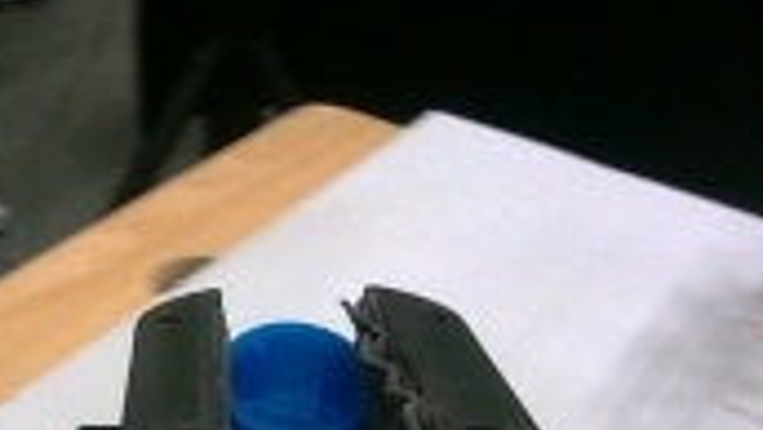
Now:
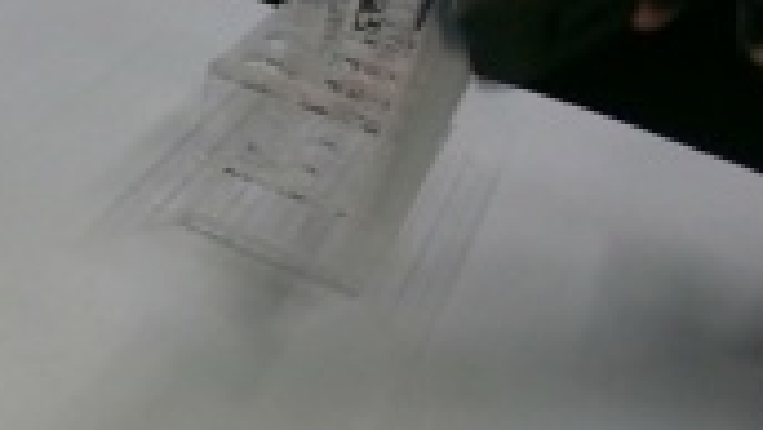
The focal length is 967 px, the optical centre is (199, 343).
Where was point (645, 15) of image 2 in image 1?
out of view
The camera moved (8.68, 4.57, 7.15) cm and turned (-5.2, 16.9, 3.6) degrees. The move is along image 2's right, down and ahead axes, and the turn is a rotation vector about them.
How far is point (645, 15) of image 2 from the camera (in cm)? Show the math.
Match in image 1: out of view, so can't triangulate
Estimated depth ≈ 22.6 cm
